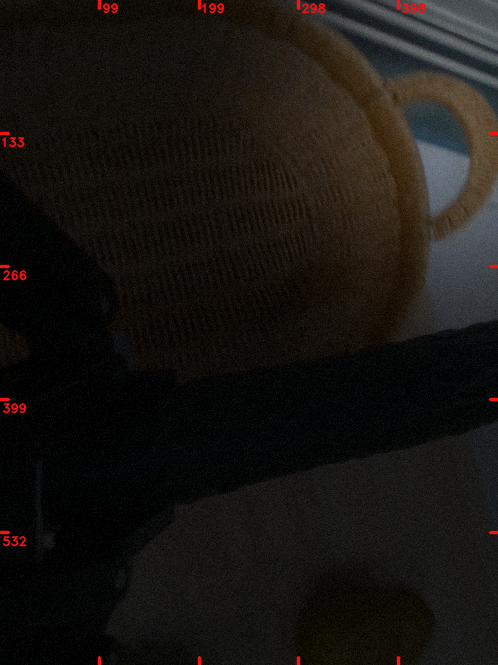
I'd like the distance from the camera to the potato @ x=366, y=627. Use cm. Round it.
About 38cm from the camera.
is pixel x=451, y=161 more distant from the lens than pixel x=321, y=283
Yes.
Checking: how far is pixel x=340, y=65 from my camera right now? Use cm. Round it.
It's about 42cm away.
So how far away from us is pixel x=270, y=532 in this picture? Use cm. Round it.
Pixel x=270, y=532 sits about 43cm away.
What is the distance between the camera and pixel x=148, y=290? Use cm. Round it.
The camera is 40cm from pixel x=148, y=290.
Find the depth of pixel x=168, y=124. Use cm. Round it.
That's 42cm.
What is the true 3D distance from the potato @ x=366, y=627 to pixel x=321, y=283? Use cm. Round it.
Somewhere around 22cm.
